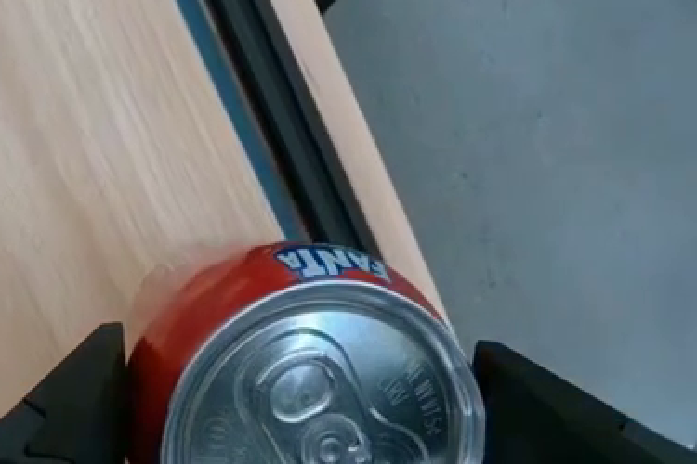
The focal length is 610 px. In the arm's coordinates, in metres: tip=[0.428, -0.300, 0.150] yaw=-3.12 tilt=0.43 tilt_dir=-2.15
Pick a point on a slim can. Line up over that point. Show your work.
Slim can: at (311, 418)
Where the gripper would land: (318, 372)
Offset right in the picture ≈ -0.009 m
Offset up in the picture ≈ -0.003 m
Picture right, in the arm's axes = (cos(yaw), sin(yaw)) = (cos(-3.12), sin(-3.12)) = (-1.000, -0.022)
Picture up, in the arm's axes = (-sin(yaw), cos(yaw)) = (0.022, -1.000)
Move = offset right × picture right + offset up × picture up = -0.009 × (-1.000, -0.022) + (-0.003) × (0.022, -1.000) = (0.009, 0.003) m
New position = tip + move = (0.428, -0.300) + (0.009, 0.003) = (0.437, -0.297) m
Distance to move = √(0.009² + 0.003²) = 0.009 m
Lined up to begin with (within 0.02 m)? 0.009 < 0.02, so yes
